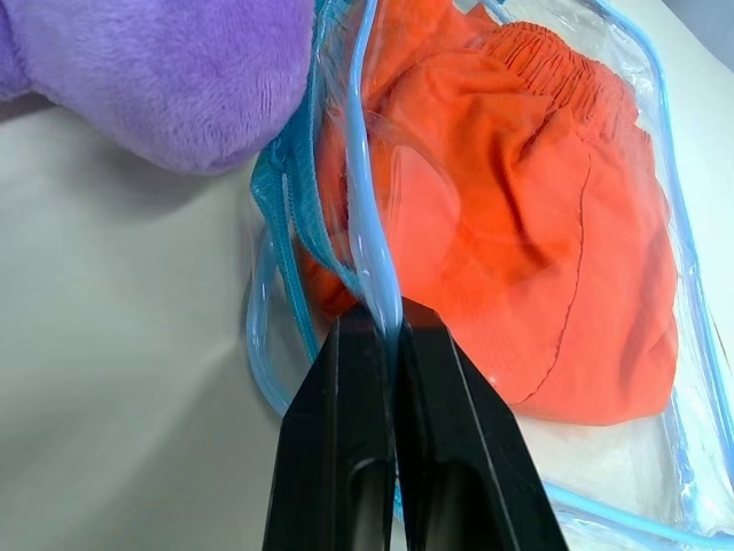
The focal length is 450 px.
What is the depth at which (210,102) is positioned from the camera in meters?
0.093

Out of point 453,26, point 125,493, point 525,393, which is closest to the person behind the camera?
point 125,493

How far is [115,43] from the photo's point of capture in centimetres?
8.5

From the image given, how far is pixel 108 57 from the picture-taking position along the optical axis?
0.280ft

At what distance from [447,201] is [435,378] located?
0.074 meters

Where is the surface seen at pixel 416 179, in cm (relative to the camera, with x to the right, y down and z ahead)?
(1.6, -2.6, 12.5)

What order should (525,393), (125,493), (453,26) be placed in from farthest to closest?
(453,26), (525,393), (125,493)

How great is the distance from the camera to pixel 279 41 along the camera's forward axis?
98 mm

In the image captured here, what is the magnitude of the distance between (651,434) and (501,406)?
13.7 cm

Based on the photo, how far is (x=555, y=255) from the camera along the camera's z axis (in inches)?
5.59

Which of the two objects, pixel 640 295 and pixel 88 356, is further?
pixel 640 295

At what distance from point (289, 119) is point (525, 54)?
11.8cm

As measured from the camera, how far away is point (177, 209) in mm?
116

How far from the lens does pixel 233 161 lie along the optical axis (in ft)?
0.345

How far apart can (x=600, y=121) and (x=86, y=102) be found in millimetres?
183

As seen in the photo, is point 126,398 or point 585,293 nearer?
point 126,398

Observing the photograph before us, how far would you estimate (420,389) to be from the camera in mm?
66

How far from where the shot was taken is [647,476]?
15.9cm

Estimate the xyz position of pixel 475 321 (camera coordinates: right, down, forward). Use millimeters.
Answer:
(31, 13, 123)

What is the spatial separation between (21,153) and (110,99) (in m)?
0.032

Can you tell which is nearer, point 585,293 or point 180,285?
point 180,285

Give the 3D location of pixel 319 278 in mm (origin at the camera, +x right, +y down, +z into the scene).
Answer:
(-10, 1, 110)
